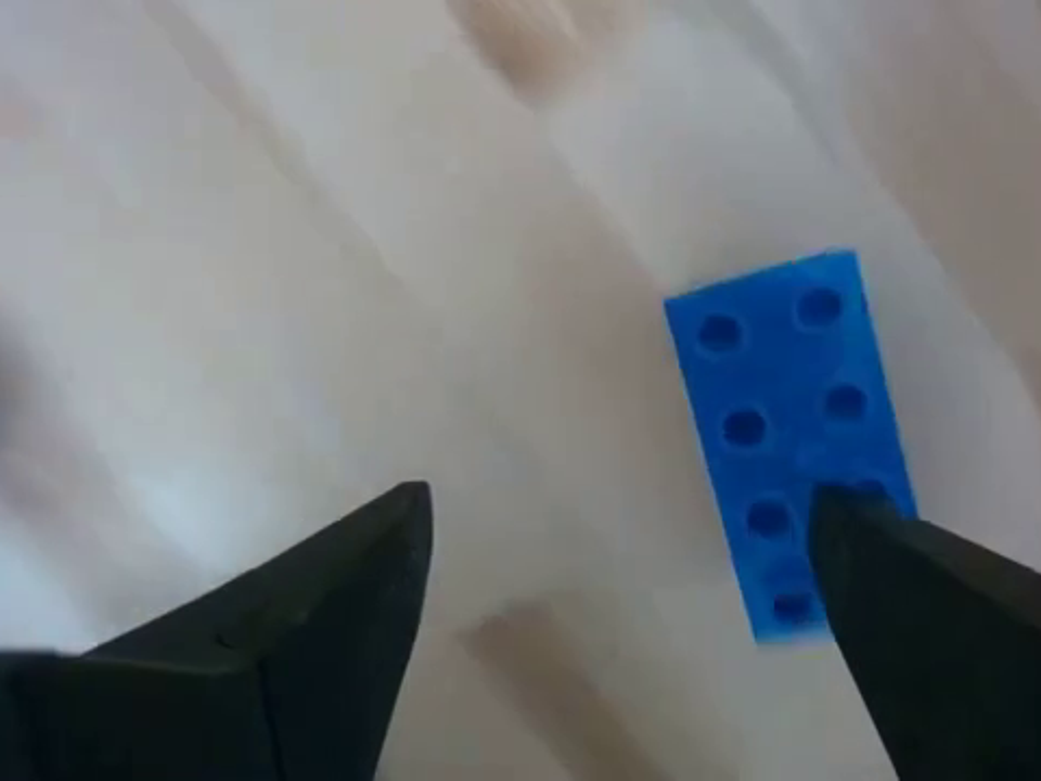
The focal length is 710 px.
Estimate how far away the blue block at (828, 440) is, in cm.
10.7
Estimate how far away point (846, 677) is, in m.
0.149
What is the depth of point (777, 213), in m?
0.127
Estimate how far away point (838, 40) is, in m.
0.118
